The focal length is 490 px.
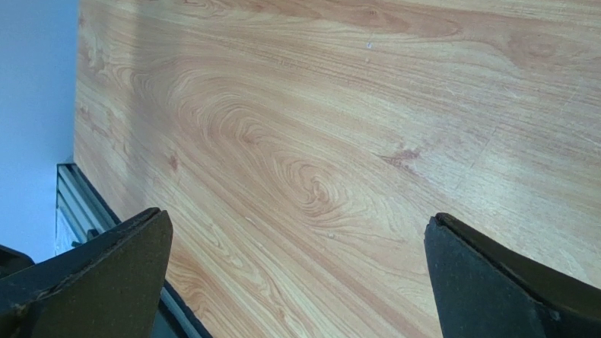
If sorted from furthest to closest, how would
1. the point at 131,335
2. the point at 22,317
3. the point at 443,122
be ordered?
the point at 443,122
the point at 131,335
the point at 22,317

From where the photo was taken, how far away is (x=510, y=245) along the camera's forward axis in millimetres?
192

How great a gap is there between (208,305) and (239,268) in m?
0.07

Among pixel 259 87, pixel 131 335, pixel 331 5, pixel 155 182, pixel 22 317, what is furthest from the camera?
pixel 155 182

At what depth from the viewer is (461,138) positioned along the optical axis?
20.8cm

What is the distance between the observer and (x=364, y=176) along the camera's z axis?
0.25 metres

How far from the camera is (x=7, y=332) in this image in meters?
0.07

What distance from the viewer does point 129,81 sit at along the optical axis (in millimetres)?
520

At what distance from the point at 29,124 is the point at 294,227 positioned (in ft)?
2.00

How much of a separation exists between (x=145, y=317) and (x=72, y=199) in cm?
67.0

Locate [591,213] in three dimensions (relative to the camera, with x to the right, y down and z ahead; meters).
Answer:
(0.100, 0.015, 0.169)

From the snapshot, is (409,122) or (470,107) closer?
(470,107)

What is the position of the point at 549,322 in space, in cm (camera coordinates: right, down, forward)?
(3.8, 2.4, 7.6)

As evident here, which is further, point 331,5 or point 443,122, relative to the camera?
point 331,5

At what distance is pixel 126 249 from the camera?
0.381 ft

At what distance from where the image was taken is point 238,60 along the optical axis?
34.4 cm

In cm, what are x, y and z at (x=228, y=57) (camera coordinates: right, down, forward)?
(-5.2, -8.1, 35.5)

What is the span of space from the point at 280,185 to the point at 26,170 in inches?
24.76

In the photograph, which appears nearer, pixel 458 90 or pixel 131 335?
pixel 131 335

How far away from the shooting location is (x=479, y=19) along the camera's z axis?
0.20 metres

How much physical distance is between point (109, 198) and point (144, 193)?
0.398ft

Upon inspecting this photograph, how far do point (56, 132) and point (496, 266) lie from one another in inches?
31.45

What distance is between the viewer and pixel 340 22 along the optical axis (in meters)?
0.26
